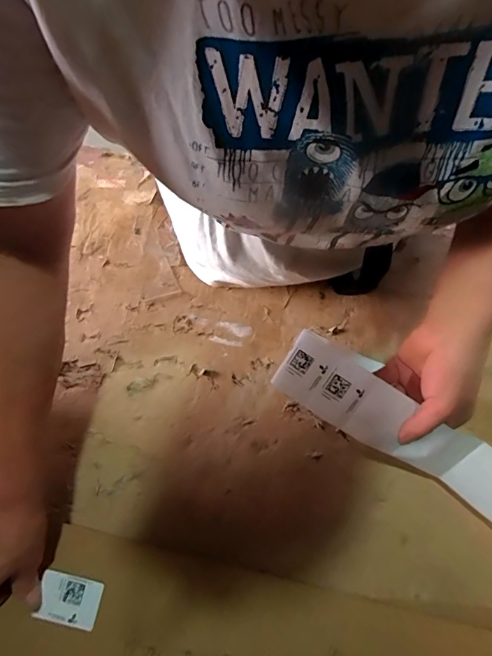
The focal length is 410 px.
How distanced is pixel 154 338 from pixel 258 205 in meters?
0.296

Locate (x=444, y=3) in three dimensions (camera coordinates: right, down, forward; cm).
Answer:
(7.9, -12.8, 16.4)

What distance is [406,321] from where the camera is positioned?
0.506 meters

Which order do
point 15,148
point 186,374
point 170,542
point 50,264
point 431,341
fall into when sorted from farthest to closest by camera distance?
point 186,374 > point 170,542 > point 431,341 > point 50,264 > point 15,148

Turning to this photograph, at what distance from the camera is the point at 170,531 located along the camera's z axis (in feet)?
1.412

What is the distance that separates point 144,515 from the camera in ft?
1.445

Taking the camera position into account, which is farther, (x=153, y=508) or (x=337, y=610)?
(x=153, y=508)

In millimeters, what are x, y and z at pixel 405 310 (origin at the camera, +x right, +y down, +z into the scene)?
(197, -22, 511)

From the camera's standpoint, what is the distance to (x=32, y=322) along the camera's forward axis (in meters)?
0.307

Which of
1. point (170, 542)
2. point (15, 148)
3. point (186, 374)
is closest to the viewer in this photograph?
point (15, 148)

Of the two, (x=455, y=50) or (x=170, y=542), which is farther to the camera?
(x=170, y=542)

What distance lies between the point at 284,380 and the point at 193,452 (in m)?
0.142

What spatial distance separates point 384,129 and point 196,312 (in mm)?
346

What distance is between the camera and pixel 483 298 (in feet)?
1.130

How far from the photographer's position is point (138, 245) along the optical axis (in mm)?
546

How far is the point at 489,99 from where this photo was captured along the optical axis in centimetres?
19.4

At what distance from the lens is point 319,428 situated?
0.469m

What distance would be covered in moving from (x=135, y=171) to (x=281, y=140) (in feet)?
1.448

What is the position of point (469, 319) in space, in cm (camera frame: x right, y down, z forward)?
(18.8, -0.7, 34.8)

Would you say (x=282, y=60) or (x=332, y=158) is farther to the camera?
(x=332, y=158)

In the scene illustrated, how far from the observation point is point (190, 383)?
19.10 inches

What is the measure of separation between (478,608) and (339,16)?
0.515m

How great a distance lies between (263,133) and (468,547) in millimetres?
459
